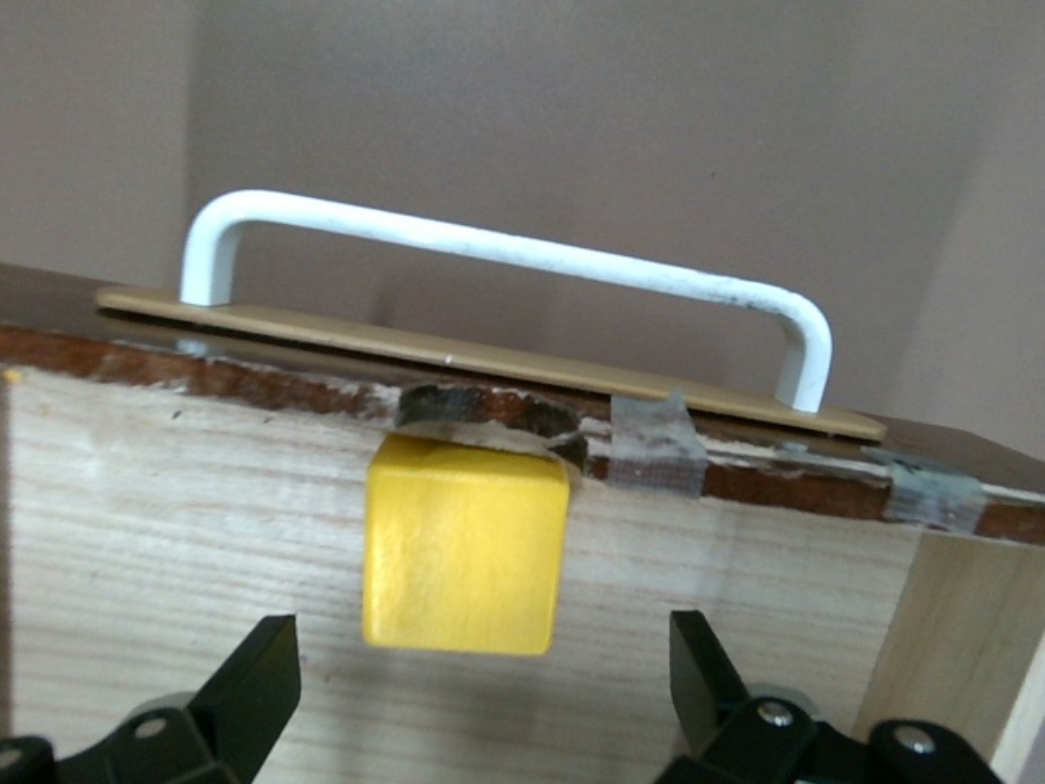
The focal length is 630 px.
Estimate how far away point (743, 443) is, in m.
0.137
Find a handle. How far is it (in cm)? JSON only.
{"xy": [510, 252], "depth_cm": 15.0}
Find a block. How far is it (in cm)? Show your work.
Pixel: (464, 544)
Edges: (450, 650), (472, 448)
Apparent size = √((472 − 450)² + (650 − 448)²) = 203 px
Physical size ≈ 5.1 cm
Distance from the camera = focal length × physical size / apparent size = 630 × 5.1 / 203 = 15.8 cm
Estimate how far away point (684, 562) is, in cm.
21.0
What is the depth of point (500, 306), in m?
0.298
